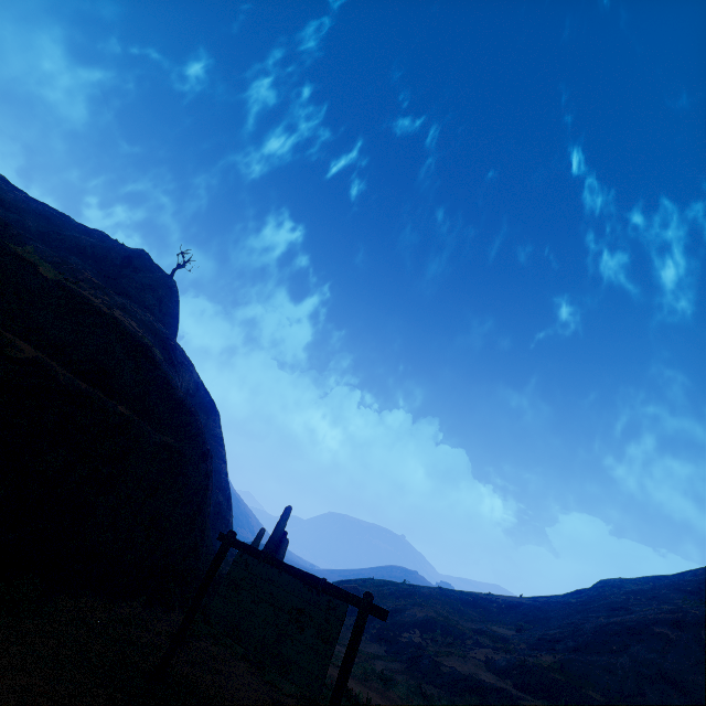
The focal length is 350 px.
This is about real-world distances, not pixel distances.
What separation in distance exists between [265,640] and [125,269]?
115 feet

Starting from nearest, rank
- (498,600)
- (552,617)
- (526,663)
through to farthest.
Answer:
(526,663) → (552,617) → (498,600)

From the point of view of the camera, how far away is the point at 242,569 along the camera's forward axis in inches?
249

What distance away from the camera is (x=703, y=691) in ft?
53.3

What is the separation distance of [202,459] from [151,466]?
2.74 m

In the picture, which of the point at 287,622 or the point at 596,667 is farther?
the point at 596,667

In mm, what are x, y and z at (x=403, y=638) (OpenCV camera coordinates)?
(3564, 20246, 25062)

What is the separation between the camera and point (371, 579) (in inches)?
1829

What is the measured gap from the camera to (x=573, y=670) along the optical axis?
1864 centimetres

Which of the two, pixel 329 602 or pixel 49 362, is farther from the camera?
pixel 49 362

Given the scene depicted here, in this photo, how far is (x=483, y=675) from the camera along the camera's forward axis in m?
18.2

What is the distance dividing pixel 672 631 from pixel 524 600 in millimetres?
21332

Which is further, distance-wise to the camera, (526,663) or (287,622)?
(526,663)

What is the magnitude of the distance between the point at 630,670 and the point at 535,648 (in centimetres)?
589

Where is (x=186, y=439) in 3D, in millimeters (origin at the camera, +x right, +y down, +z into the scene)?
(-5960, 3109, 12672)

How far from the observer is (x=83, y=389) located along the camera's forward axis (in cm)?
871

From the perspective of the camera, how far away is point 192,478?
11.8 metres

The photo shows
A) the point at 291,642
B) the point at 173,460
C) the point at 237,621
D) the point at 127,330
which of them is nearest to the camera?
the point at 291,642

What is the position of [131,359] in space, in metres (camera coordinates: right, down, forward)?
(-7.87, 0.22, 12.55)

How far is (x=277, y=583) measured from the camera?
599cm

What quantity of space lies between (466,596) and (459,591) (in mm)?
1315

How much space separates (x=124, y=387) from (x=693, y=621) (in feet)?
102

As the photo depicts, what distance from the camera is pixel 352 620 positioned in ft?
96.0
